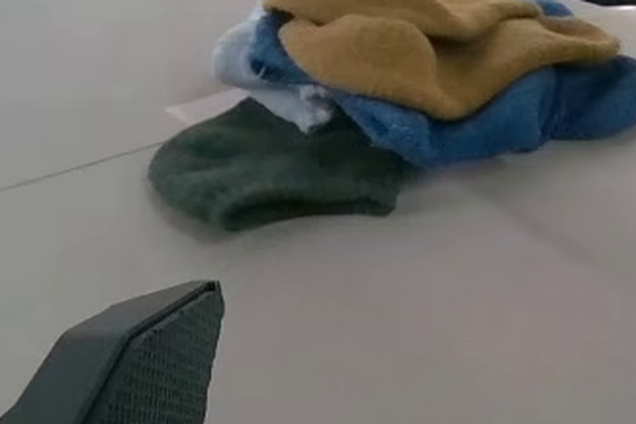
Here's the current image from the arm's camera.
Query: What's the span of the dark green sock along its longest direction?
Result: 0.093 metres.
